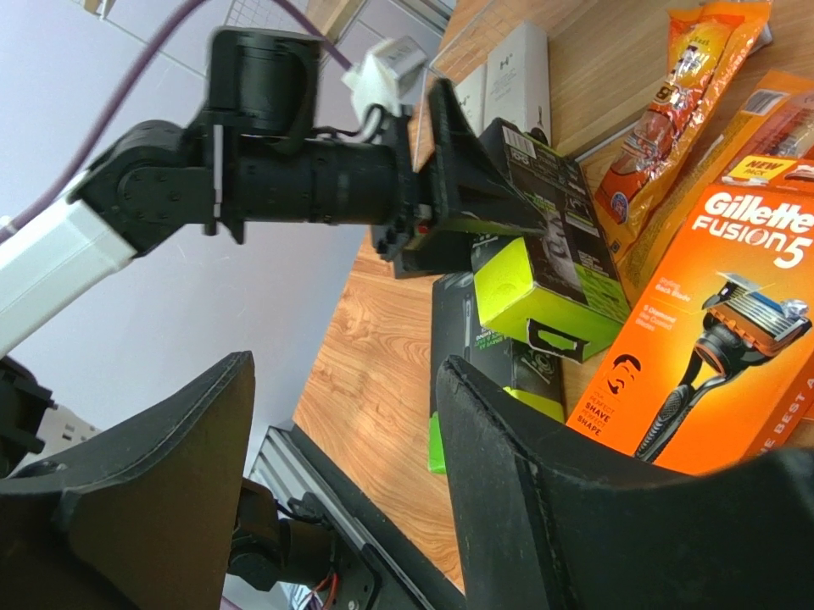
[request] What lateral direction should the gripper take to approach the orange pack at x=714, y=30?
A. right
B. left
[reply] A
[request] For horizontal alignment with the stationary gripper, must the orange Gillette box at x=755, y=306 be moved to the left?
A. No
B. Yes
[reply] B
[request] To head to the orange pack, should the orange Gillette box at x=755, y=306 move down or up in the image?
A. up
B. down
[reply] A
